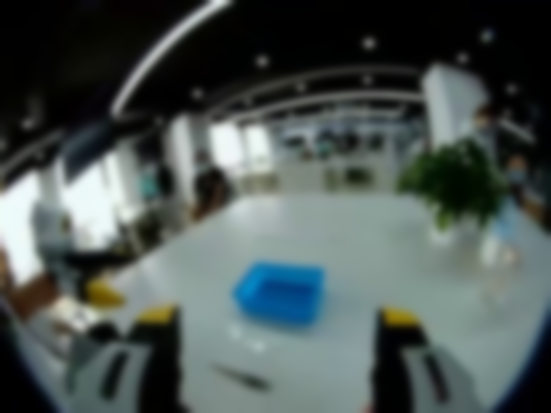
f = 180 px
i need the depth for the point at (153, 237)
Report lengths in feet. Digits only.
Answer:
6.8
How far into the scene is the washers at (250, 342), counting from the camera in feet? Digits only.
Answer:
0.9
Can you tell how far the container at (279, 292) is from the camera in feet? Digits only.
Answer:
1.3
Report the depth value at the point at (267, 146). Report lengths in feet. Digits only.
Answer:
16.4
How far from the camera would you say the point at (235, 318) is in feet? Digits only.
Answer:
1.1
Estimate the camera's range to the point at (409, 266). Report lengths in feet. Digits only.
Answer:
1.2
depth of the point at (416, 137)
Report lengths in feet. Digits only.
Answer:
11.9
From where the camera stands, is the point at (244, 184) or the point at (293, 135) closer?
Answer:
point at (244, 184)
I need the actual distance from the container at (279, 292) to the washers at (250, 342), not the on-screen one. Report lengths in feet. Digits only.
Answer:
0.5
